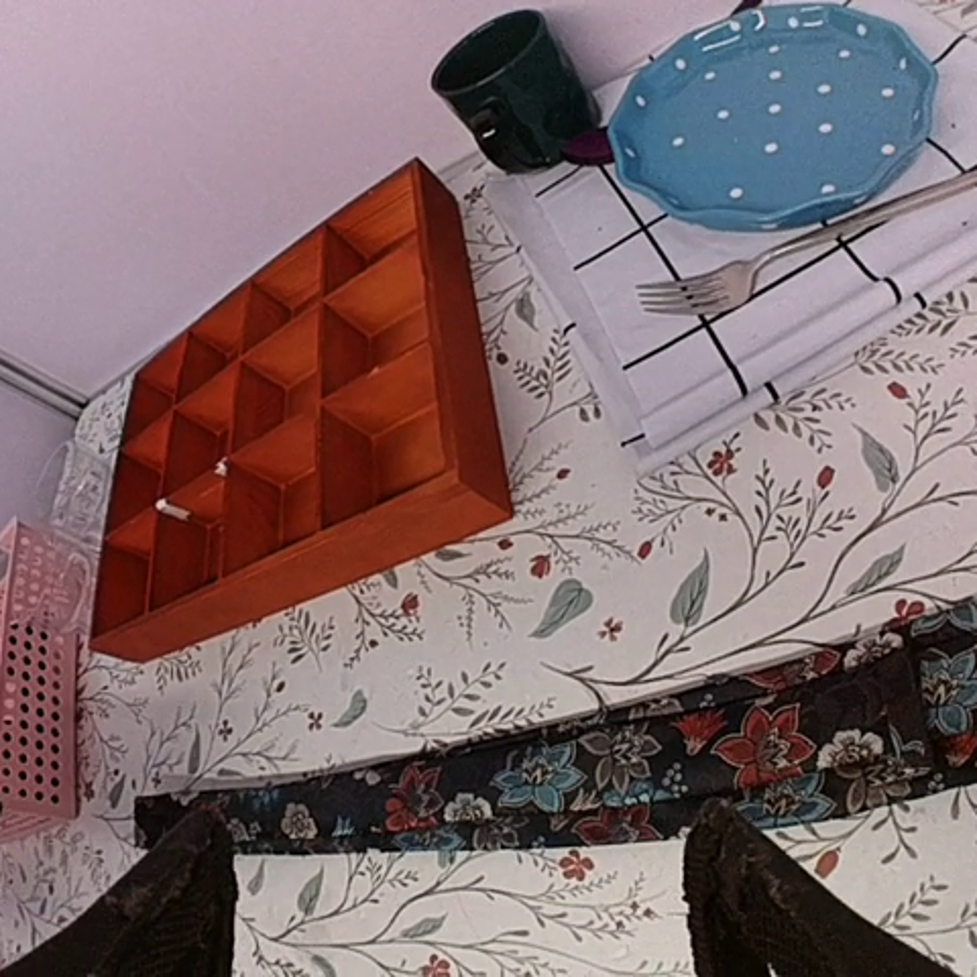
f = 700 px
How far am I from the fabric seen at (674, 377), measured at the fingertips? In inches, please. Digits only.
10.5
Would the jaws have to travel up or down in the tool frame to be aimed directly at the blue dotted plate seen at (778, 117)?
up
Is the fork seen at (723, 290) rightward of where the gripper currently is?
yes
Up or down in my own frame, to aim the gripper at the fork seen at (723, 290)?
up
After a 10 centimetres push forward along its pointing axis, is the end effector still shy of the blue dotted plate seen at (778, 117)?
yes
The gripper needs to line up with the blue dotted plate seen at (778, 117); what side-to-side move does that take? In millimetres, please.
186 right
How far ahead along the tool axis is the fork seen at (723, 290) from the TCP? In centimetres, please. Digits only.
26.4
